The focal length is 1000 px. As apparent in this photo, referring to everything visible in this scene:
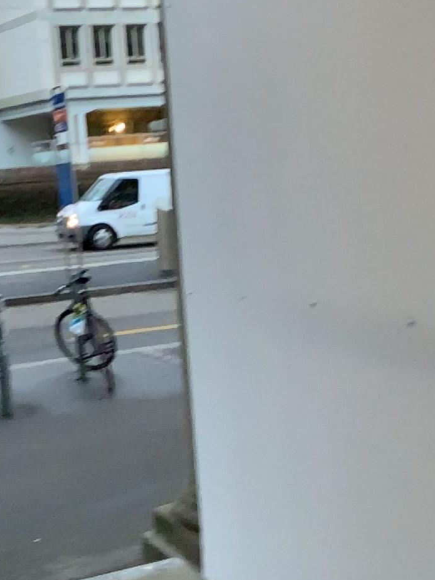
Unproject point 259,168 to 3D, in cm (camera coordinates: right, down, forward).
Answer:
(12, -36, 302)

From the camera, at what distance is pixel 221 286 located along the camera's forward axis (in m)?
3.33

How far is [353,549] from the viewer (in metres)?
2.75

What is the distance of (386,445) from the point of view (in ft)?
8.40

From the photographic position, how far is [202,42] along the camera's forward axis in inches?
127

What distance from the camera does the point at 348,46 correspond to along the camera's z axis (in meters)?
2.51

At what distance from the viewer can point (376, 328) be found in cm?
255

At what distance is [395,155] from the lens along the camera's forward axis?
7.84 ft

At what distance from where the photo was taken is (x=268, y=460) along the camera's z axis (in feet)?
10.4

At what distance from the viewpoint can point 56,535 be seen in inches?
183
